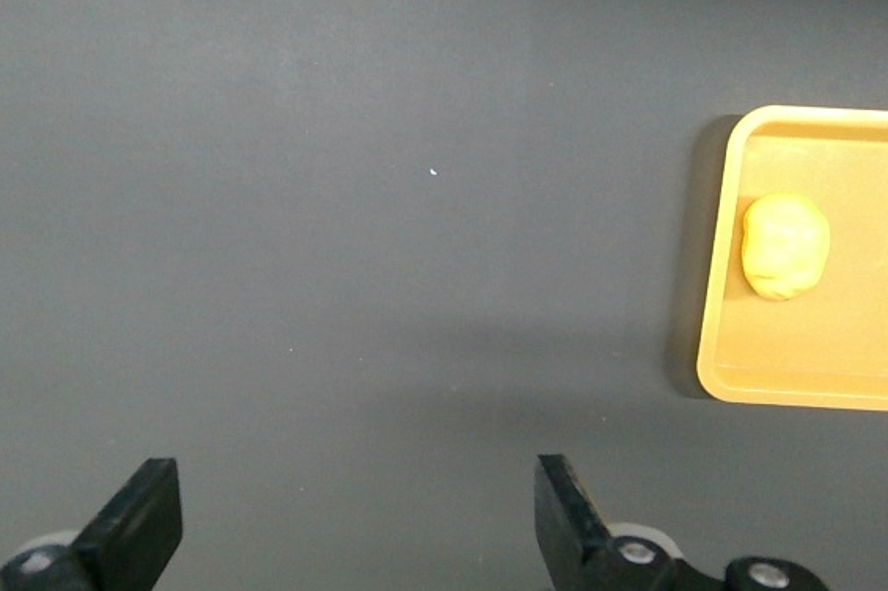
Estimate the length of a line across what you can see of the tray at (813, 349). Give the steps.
Physical span ≈ 26.2 cm
Edges: (795, 405), (811, 108)
Apparent span = √((811 - 795)² + (405 - 108)²) = 297 px
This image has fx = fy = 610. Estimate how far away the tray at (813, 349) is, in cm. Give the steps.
Depth = focal length · physical span / apparent span = 610 · 26.2 / 297 = 53.8 cm
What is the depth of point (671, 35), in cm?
52.2
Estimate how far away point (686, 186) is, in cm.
54.2
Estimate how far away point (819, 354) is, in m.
0.56
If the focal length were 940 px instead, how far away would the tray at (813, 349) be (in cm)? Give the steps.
Depth = focal length · physical span / apparent span = 940 · 26.2 / 297 = 82.9 cm
